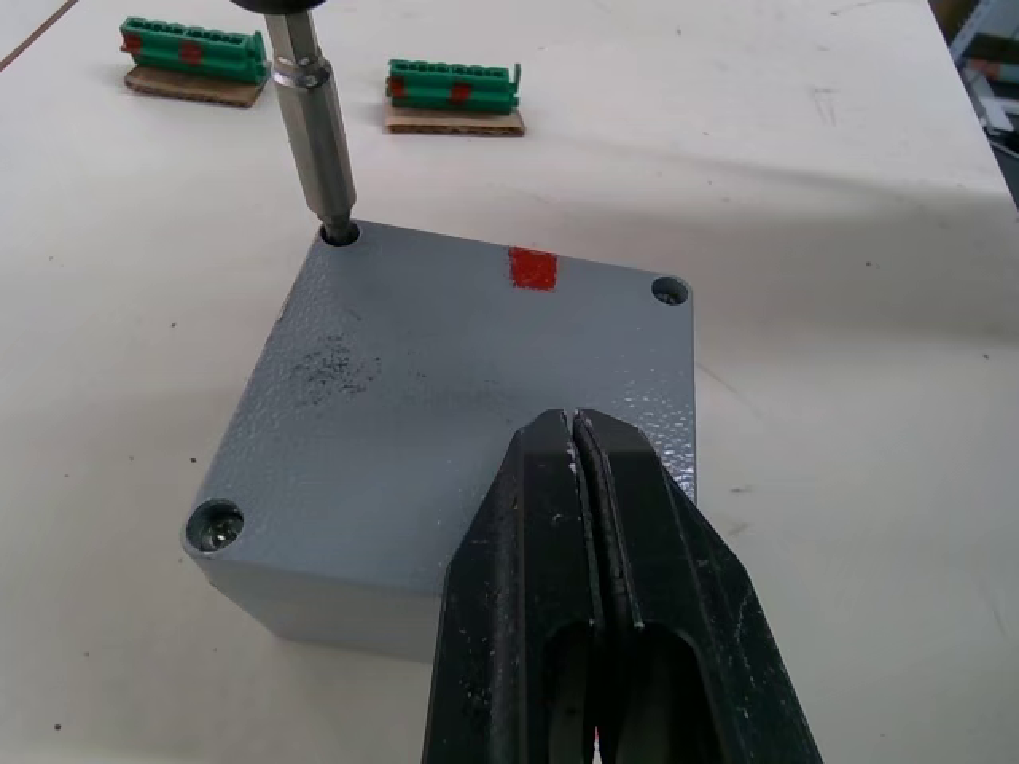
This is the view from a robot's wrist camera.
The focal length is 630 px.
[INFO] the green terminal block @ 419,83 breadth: 0.6 inches
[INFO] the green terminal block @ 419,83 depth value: 8.6 inches
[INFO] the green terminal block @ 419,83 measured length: 1.8 inches
